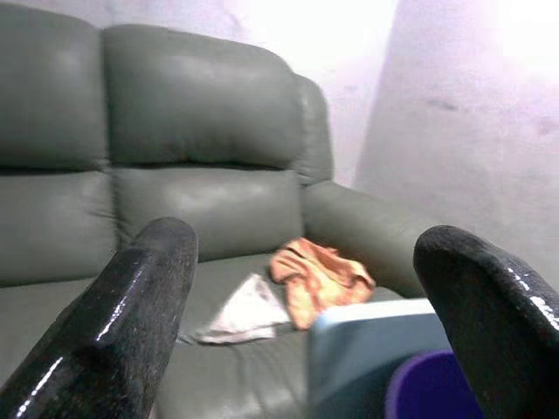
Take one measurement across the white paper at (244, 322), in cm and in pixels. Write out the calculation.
Real span: about 11.2 cm
Edges: (223, 302), (261, 339)
Apparent span = sqrt((261 - 223)^2 + (339 - 302)^2) = 53 px
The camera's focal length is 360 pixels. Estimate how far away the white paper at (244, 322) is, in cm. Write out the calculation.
Depth = focal length * real span / apparent span = 360 * 11.2 / 53 = 76.1 cm
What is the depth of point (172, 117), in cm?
84.6
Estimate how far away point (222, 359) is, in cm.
60.8
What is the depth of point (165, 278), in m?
0.076
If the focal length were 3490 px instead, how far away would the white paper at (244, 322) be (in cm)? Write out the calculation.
Depth = focal length * real span / apparent span = 3490 * 11.2 / 53 = 737.5 cm
